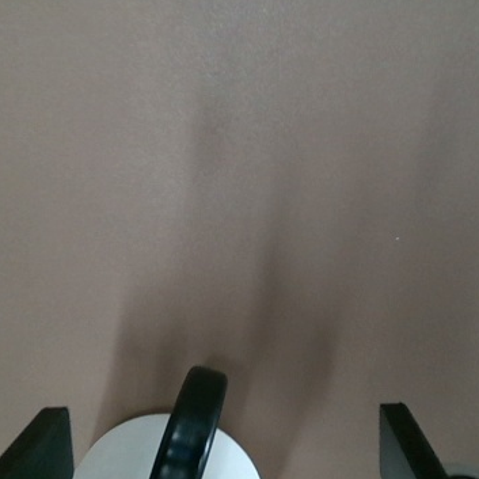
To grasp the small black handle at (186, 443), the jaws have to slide left.
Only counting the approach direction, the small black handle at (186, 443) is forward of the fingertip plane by 12 mm.
